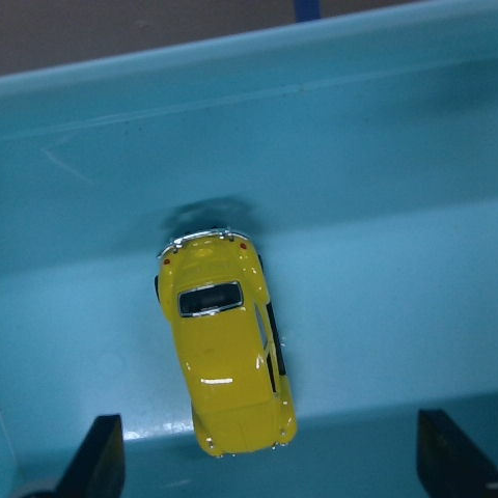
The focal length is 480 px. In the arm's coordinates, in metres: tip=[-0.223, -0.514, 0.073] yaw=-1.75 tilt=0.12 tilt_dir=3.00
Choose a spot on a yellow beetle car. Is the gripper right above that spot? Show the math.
Yellow beetle car: pixel (212, 291)
Going straight down, the gripper lands at: (260, 369)
Offset right in the picture ≈ -0.018 m
Offset up in the picture ≈ 0.032 m
Picture right, in the arm's axes = (cos(yaw), sin(yaw)) = (cos(-1.75), sin(-1.75)) = (-0.178, -0.984)
Picture up, in the arm's axes = (-sin(yaw), cos(yaw)) = (0.984, -0.178)
Move = offset right × picture right + offset up × picture up = -0.018 × (-0.178, -0.984) + 0.032 × (0.984, -0.178) = (0.035, 0.012) m
Target = tip + move = (-0.223, -0.514) + (0.035, 0.012) = (-0.188, -0.502) m
Distance to move = √(0.035² + 0.012²) = 0.037 m
Lined up (within 0.02 m)? 0.037 ≥ 0.02, so no
